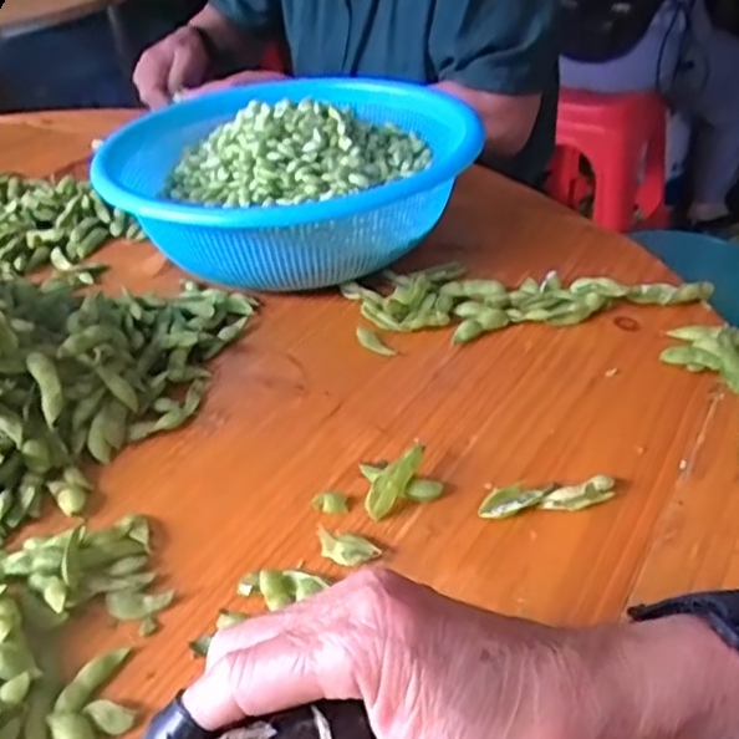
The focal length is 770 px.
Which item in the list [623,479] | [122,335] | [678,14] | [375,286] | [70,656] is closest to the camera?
[70,656]

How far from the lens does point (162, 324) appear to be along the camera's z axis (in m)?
0.512

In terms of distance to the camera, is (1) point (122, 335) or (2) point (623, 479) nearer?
(2) point (623, 479)

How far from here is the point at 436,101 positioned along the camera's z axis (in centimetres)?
63.5

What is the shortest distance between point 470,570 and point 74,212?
49.1cm

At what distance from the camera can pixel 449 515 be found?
1.251 feet

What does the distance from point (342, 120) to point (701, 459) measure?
373 mm

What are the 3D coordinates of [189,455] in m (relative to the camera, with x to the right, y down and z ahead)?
(-0.102, 0.049, 0.434)

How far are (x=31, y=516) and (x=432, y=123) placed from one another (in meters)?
0.435

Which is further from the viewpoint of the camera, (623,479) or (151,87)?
(151,87)

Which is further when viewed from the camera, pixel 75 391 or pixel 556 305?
pixel 556 305

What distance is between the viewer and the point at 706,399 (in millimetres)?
442

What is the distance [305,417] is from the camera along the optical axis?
1.493 feet

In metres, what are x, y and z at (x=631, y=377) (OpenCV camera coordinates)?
(0.159, 0.005, 0.467)

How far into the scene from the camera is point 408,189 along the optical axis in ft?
1.611

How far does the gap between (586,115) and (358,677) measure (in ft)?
5.754

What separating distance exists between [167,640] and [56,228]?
43.4cm

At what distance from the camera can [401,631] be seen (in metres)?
0.210

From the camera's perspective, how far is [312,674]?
0.697ft

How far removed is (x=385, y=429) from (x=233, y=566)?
119 millimetres

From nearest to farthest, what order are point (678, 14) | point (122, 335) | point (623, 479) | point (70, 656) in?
point (70, 656), point (623, 479), point (122, 335), point (678, 14)

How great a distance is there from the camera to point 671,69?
62.49 inches

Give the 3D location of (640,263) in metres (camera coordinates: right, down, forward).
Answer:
(0.211, -0.083, 0.600)
